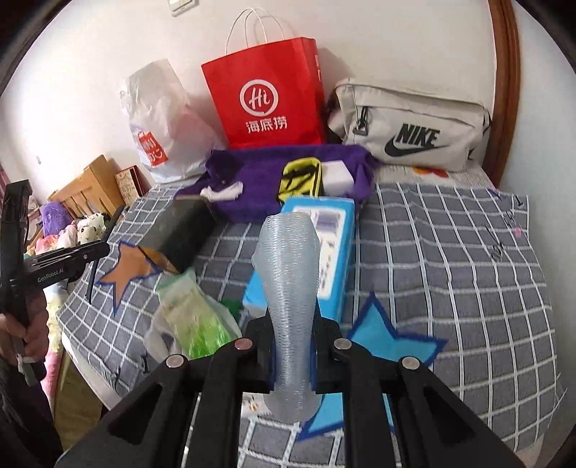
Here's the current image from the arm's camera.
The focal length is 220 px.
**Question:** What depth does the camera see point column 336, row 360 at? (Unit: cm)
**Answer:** 7.5

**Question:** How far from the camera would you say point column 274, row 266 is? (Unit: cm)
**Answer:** 10.5

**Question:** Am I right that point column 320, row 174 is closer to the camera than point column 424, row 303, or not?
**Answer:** Nope.

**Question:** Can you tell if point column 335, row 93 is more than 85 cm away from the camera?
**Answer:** Nope.

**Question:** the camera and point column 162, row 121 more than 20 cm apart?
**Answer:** Yep.

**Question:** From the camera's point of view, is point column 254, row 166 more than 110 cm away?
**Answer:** Nope.

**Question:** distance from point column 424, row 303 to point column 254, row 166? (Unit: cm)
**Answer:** 44.0

